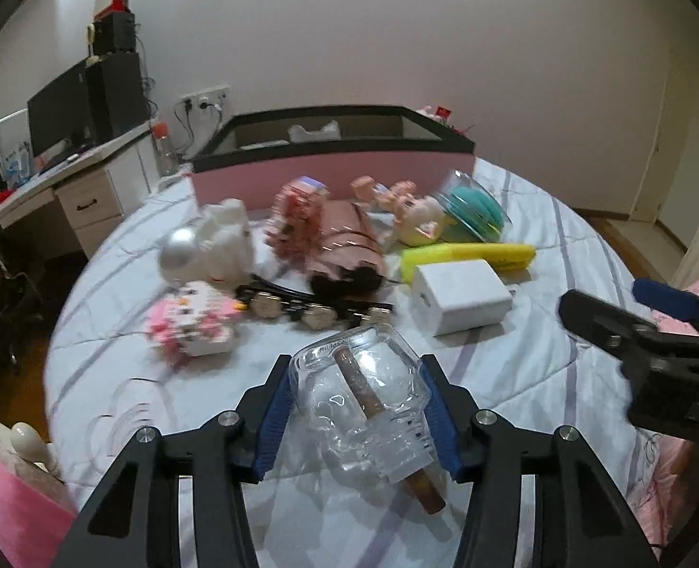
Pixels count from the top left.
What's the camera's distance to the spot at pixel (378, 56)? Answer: ~104.6 cm
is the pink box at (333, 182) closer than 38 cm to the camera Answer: yes
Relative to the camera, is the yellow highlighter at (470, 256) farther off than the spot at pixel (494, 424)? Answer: yes
